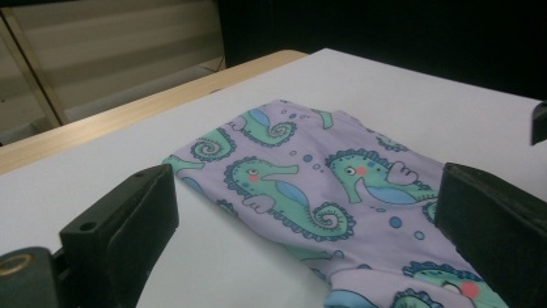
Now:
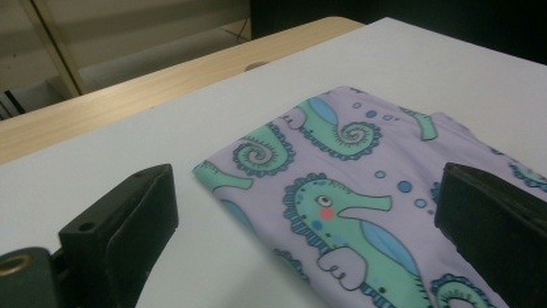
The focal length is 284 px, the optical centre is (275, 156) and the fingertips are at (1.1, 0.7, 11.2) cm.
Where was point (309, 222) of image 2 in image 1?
[240, 183]
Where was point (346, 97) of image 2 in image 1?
[277, 107]
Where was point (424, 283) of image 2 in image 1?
[310, 209]
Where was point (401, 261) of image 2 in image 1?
[298, 200]
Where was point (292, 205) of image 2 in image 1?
[230, 175]
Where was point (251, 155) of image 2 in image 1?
[204, 149]
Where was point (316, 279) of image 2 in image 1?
[240, 211]
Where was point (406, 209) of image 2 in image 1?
[307, 171]
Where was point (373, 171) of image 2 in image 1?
[289, 151]
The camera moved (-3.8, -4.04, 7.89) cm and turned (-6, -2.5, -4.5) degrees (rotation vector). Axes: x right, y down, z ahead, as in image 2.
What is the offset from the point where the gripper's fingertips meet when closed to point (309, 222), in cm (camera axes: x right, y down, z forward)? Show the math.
Match in image 1: (240, 183)
Lens distortion: small
Without the rotation = (240, 183) rotated by (6, 2.5, 4.5) degrees = (252, 151)
Disparity in y = 151 − 222 = -71 px
Pixels from centre = 151 − 156 = -5 px
Depth = (focal length × move down − pixels from centre × move ahead) / disparity = (284 × (-4.04) − (-5) × 7.89) / (-71) = (-1147.36 − (-39.45)) / (-71) = -1107.91 / (-71) = 15.6 cm
Right of the camera = (x − centre x) × depth / focal length = (309 − 275) × 15.6 / 284 = 1.9 cm
Down from the camera = (y − centre y) × depth / focal length = (222 − 156) × 15.6 / 284 = 3.6 cm
Offset = (right, down, depth) − fingertips = (1.9, 3.6, 15.6) − (1.1, 0.7, 11.2) = (0.8, 2.9, 4.4) cm
If I closed now, would that point be between the fingertips? no
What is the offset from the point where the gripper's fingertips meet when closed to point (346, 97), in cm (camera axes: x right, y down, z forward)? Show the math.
Match in image 1: (277, 107)
Lens distortion: small
Without the rotation = (277, 107) rotated by (6, 2.5, 4.5) degrees = (295, 76)
Disparity in x = 295 − 346 = -51 px
Pixels from centre = 295 − 275 = 20 px
Depth = (focal length × move right − pixels from centre × move ahead) / disparity = (284 × (-3.8) − 20 × 7.89) / (-51) = (-1079.2 − 157.8) / (-51) = -1237 / (-51) = 24.3 cm
Right of the camera = (x − centre x) × depth / focal length = (346 − 275) × 24.3 / 284 = 6.1 cm
Down from the camera = (y − centre y) × depth / focal length = (97 − 156) × 24.3 / 284 = -5.0 cm
Offset = (right, down, depth) − fingertips = (6.1, -5.0, 24.3) − (1.1, 0.7, 11.2) = (5.0, -5.7, 13.1) cm
If I closed now, would that point be between the fingertips? no
